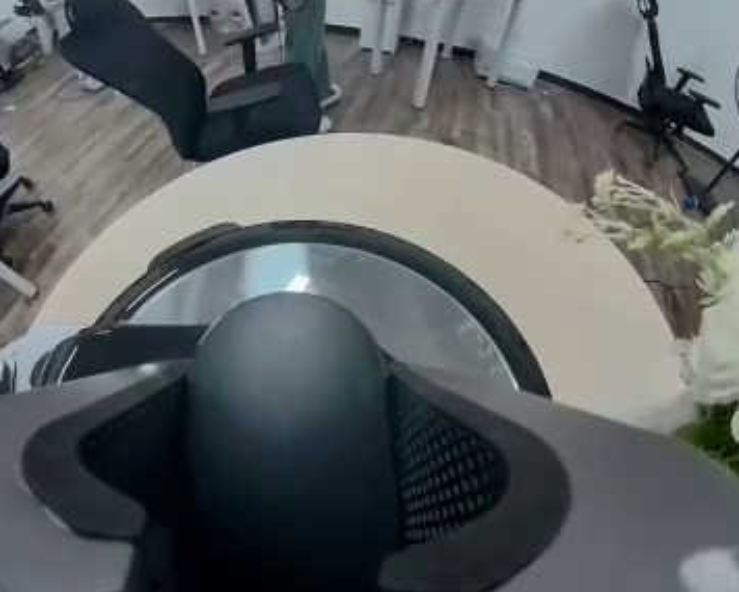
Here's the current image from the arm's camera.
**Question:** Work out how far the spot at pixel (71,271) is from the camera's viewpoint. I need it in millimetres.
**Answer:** 353mm.

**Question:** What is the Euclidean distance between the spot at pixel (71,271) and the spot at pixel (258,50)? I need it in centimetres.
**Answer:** 266cm.

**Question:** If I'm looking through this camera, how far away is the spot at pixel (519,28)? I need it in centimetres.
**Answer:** 188cm.

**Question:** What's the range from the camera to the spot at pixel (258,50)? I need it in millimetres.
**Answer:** 2006mm.

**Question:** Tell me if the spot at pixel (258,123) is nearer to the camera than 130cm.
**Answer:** Yes.

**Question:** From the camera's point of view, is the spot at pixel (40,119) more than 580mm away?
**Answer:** Yes.

